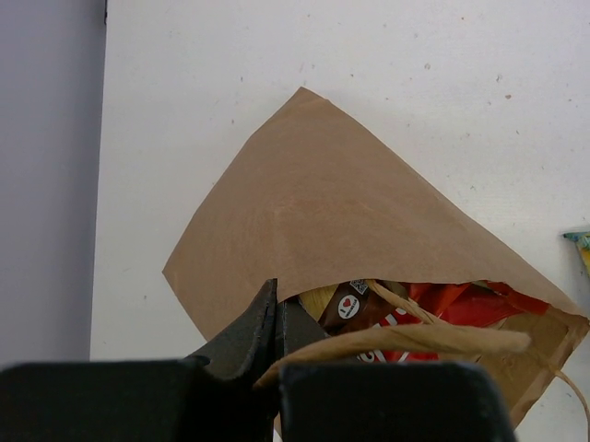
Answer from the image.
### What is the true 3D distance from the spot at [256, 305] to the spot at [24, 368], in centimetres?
8.1 centimetres

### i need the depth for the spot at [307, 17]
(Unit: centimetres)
49.9 centimetres

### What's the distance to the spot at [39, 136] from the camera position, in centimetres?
46.8 centimetres

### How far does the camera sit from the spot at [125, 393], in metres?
0.032 metres

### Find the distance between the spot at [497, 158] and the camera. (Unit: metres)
0.447 metres

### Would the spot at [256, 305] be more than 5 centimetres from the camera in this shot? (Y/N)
Y

